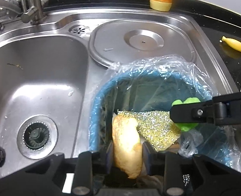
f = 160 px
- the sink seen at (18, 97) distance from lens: 0.376 m
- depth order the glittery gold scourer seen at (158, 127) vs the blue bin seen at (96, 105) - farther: the glittery gold scourer
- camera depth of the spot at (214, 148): 0.176 m
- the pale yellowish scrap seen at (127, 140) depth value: 0.146 m
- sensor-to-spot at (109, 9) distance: 0.334 m
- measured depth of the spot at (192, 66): 0.218 m
